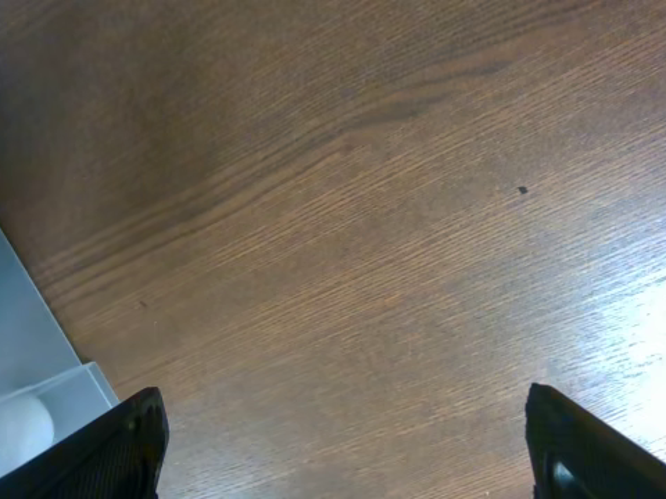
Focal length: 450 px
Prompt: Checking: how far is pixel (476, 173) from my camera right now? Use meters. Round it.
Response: Close to 0.27m.

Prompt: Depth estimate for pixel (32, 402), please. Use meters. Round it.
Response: Somewhere near 0.34m.

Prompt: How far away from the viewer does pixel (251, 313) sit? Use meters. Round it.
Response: Looks like 0.30m.

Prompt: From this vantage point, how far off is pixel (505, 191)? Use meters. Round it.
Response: Approximately 0.27m.

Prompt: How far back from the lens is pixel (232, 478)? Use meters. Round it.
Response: It's about 0.32m away.

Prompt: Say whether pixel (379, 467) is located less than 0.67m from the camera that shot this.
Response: yes

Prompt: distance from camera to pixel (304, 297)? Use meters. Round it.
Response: It's roughly 0.29m from the lens.

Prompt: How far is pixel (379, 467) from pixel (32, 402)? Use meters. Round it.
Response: roughly 0.26m

